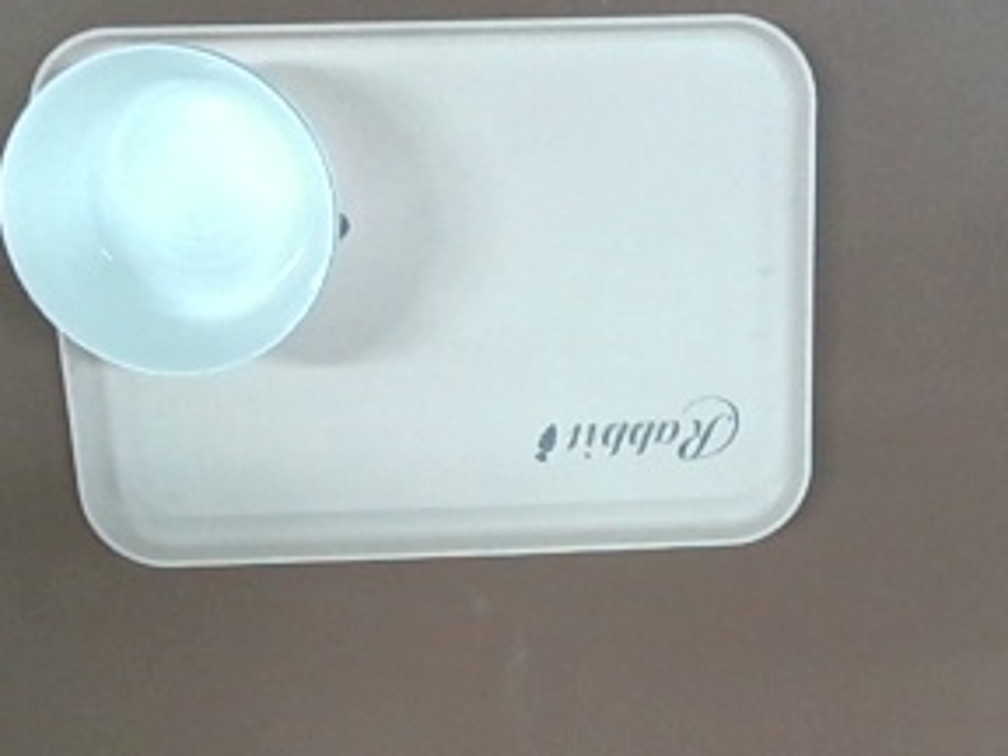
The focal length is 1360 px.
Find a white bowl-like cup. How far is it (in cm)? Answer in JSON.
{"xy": [169, 194], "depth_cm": 52.6}
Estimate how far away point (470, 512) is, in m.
0.583
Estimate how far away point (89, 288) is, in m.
0.506
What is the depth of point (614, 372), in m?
0.572
